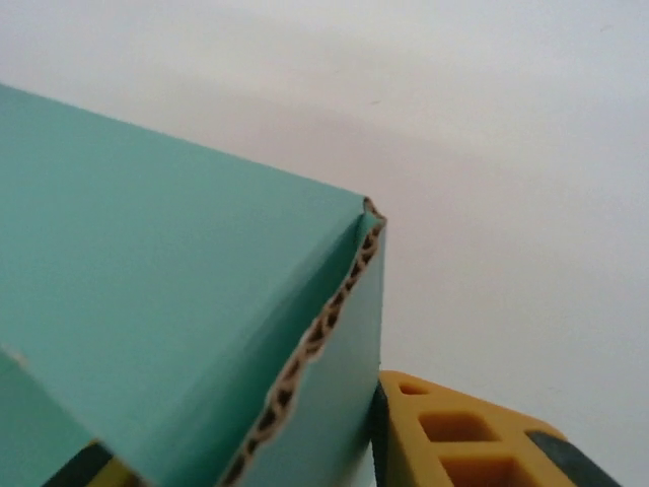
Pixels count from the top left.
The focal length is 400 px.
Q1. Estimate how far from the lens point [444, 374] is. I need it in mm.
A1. 205 mm

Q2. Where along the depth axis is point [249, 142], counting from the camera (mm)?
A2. 261 mm

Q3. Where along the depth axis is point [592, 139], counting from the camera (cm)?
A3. 24.8 cm

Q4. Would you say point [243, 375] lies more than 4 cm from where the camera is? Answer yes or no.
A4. Yes

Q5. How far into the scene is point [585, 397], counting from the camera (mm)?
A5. 197 mm

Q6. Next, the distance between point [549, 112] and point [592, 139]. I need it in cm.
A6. 3.2 cm

